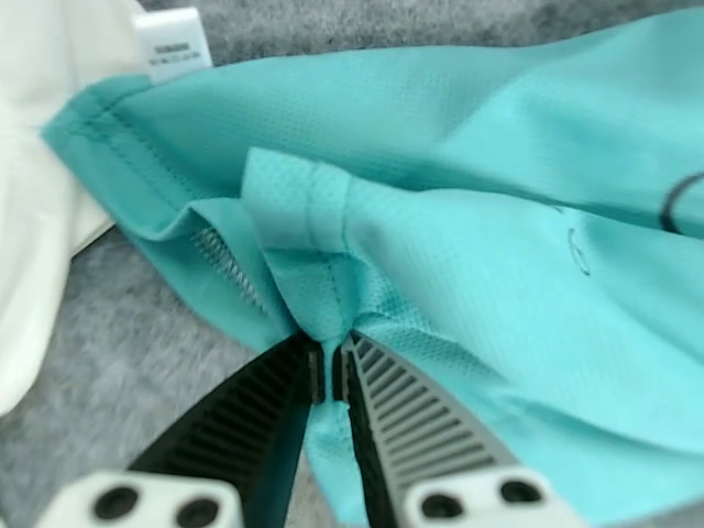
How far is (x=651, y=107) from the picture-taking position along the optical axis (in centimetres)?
12.2

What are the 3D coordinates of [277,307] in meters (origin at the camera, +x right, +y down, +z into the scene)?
(-0.017, 0.012, 0.130)

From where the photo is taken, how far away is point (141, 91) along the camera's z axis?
0.121 metres

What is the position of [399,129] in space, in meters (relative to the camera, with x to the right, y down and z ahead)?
(0.014, -0.032, 0.121)

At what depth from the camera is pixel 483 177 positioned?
0.416 feet

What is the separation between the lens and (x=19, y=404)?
0.461 feet

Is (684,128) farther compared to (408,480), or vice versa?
(684,128)

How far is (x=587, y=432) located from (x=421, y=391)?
6.4 cm

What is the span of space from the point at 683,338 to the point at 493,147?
7.4 centimetres

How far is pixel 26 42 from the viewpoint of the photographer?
4.87 inches

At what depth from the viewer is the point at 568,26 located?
0.134m

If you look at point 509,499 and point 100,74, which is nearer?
point 509,499

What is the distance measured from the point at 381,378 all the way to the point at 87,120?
93mm

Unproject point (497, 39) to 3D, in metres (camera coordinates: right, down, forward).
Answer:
(0.041, -0.059, 0.134)

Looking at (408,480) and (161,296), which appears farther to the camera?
(161,296)

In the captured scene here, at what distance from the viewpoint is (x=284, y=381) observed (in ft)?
0.361

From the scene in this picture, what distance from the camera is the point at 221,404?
9.8cm

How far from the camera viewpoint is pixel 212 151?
0.123 meters

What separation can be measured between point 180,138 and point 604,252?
4.46 inches

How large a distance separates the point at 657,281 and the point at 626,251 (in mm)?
11

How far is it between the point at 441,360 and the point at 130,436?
0.091 meters
